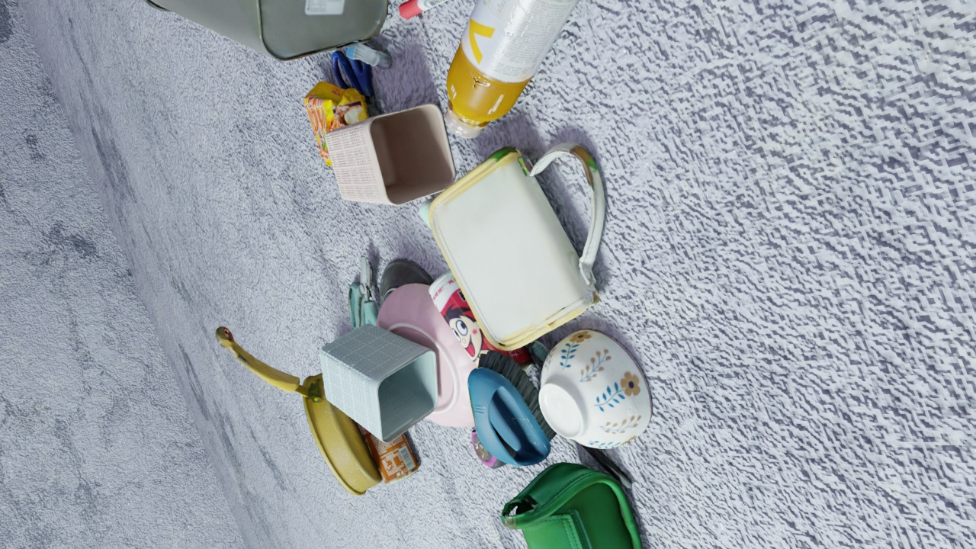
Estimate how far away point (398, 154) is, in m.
0.70
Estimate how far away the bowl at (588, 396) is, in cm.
64.6
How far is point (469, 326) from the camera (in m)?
0.72
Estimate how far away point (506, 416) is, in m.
0.66
